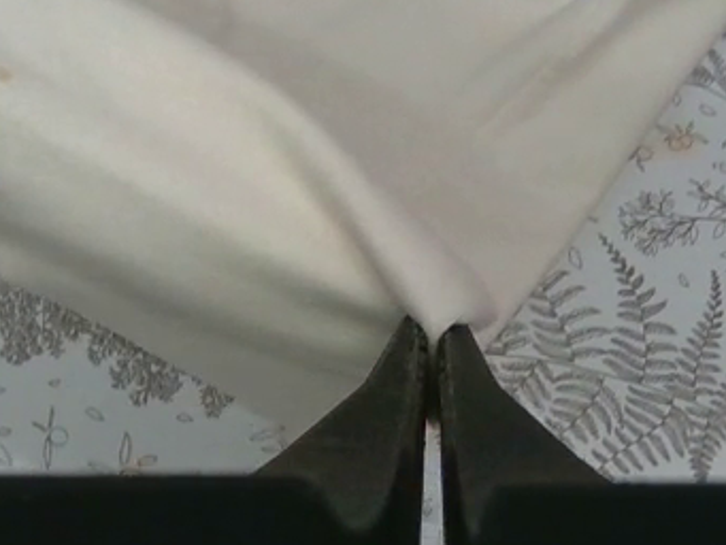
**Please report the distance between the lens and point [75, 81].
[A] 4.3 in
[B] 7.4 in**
[B] 7.4 in

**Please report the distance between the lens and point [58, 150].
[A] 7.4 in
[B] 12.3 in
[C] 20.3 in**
[A] 7.4 in

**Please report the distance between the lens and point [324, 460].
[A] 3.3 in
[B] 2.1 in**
[A] 3.3 in

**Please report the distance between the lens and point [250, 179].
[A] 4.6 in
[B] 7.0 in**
[B] 7.0 in

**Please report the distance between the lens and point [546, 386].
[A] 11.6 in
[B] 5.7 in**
[A] 11.6 in

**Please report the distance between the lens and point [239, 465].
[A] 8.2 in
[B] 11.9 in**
[B] 11.9 in

